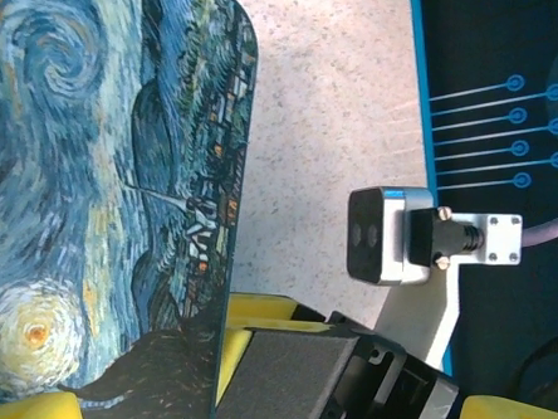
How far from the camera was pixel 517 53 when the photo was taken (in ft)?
1.888

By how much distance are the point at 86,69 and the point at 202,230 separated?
2.07 inches

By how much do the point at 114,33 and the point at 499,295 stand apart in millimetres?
597

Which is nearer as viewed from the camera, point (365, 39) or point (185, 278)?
point (185, 278)

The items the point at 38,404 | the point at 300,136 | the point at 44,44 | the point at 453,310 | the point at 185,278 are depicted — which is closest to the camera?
the point at 38,404

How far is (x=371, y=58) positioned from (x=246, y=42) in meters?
0.321

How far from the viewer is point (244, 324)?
0.169 m

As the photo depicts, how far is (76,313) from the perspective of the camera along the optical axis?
104 mm

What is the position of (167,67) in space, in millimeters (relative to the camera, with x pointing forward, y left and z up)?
(133, 30, 38)

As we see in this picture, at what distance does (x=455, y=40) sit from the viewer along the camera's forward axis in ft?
2.008

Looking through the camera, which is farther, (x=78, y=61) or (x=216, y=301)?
(x=216, y=301)

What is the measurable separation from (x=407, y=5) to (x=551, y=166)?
242mm

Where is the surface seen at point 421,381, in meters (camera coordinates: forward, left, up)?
(0.166, -0.049, -0.059)

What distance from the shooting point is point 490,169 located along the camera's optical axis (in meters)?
0.601

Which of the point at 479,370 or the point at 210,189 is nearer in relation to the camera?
the point at 210,189

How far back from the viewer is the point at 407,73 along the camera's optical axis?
542 mm

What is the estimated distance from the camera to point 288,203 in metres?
0.320

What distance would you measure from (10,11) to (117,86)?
2.7 cm

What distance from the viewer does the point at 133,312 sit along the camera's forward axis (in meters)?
0.117

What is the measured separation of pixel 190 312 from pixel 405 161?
420 mm

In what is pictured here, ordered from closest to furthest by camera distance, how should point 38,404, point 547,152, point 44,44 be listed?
point 38,404, point 44,44, point 547,152

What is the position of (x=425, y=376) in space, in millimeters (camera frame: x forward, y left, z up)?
(166, -50, -57)

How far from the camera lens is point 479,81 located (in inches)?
23.61
